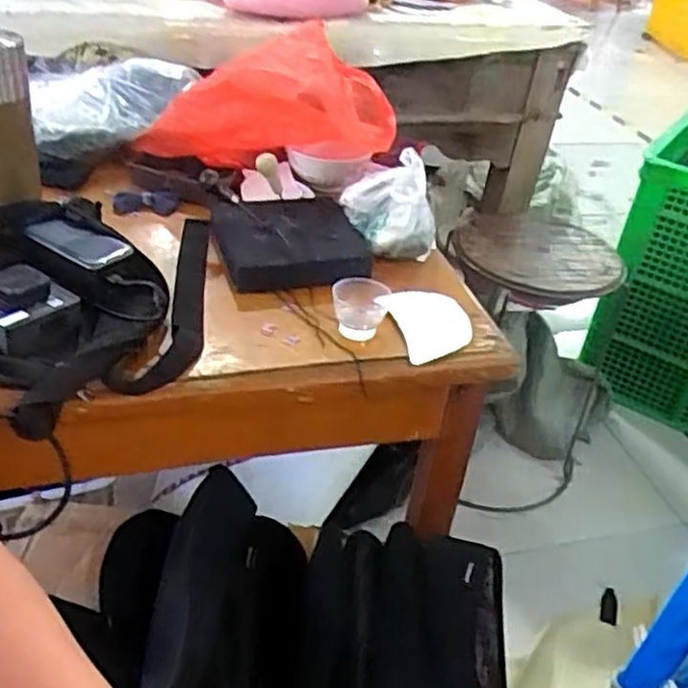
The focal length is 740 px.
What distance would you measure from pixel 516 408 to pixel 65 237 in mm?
922

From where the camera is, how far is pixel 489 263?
115.3cm

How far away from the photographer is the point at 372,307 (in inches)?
28.95

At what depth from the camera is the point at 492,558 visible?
29.58 inches

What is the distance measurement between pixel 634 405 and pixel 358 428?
1.051m

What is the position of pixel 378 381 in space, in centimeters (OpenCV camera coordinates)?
(3.2, 3.5, 69.2)

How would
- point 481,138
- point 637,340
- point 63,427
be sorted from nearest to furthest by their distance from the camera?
point 63,427 → point 481,138 → point 637,340

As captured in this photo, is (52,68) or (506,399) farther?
(506,399)

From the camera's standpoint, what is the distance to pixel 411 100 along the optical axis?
1345 millimetres

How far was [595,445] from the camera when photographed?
147.9 cm

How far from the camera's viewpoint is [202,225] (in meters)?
0.869

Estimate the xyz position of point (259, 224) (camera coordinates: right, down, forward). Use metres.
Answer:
(-0.095, -0.134, 0.827)

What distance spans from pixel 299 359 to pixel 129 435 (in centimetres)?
16.9

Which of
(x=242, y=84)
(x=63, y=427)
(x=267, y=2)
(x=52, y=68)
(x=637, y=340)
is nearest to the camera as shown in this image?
(x=63, y=427)

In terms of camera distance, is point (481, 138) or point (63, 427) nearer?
point (63, 427)

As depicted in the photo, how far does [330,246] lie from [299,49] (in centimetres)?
28.4

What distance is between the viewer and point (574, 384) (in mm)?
1559

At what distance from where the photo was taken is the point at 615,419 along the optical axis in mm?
1580

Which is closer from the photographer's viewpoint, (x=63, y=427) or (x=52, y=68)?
(x=63, y=427)

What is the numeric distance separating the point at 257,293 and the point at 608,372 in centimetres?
106.3

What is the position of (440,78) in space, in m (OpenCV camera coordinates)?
(0.167, -0.462, 1.288)

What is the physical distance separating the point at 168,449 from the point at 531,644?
63.5 cm

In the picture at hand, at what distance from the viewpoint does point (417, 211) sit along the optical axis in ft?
2.628
